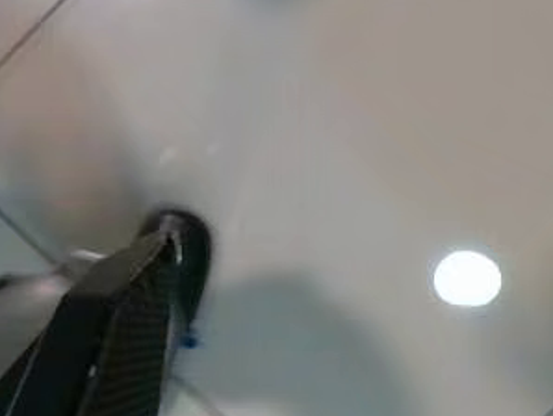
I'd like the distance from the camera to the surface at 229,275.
65.6 cm
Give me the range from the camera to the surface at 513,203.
64.9 cm
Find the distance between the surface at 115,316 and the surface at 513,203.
60.6 cm
